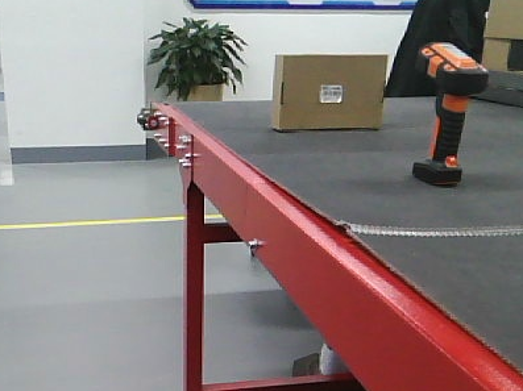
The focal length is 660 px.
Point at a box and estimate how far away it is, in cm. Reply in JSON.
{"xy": [323, 91], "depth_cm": 133.7}
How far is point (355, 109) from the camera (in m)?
1.36
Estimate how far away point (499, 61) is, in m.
1.70
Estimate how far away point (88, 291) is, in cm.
242.6
